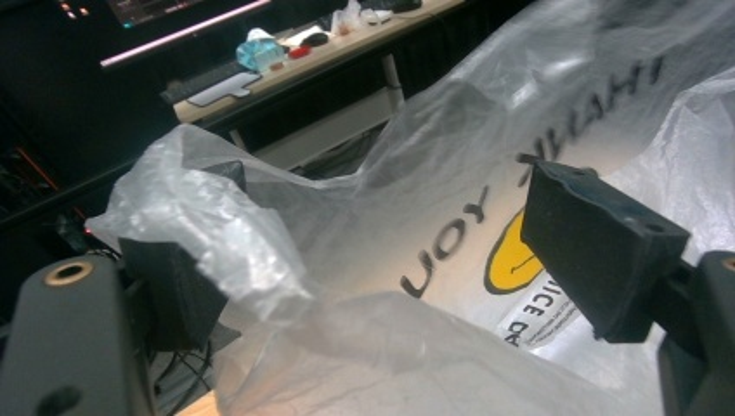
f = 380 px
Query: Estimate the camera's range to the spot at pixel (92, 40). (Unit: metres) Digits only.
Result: 1.14
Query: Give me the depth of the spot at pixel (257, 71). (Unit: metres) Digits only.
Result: 1.14
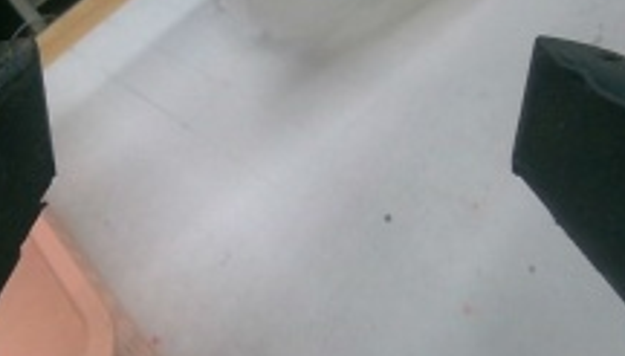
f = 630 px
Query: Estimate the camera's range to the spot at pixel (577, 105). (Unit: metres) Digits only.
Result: 0.09
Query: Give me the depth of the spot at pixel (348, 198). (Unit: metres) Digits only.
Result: 0.24
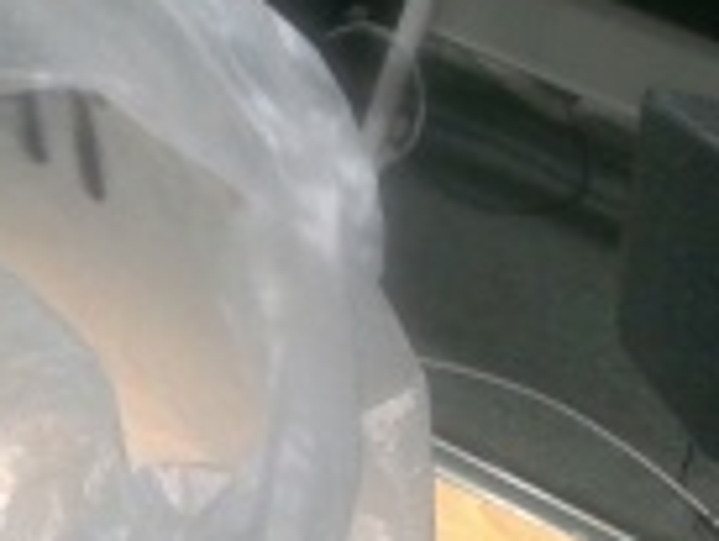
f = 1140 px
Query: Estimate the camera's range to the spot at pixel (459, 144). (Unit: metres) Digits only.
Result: 1.91
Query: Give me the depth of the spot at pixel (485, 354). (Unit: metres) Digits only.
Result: 1.56
